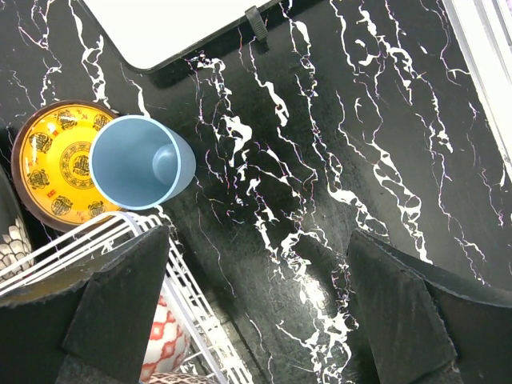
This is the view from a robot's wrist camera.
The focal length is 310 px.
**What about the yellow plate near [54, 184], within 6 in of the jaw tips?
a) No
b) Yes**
a

